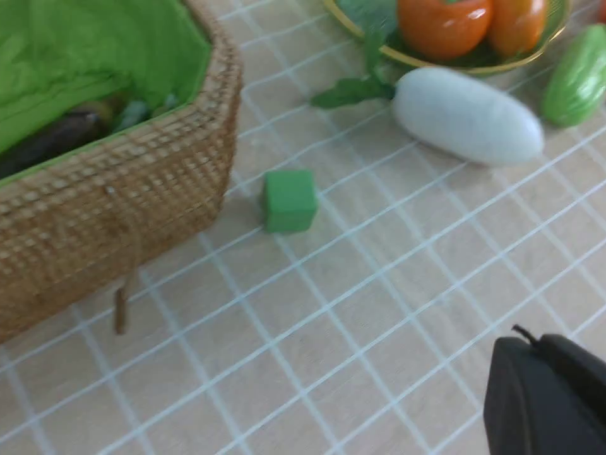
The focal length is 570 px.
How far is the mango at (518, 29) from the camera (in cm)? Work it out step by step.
Physical size ≈ 4.8 cm
Opposite edges: (488, 29), (544, 29)
Size in pixels = 544 - 488 = 56 px
Depth = focal length * physical size / size in pixels = 570 * 4.8 / 56 = 48.9 cm
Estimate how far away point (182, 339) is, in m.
0.389
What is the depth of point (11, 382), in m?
0.356
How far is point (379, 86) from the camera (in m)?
0.513
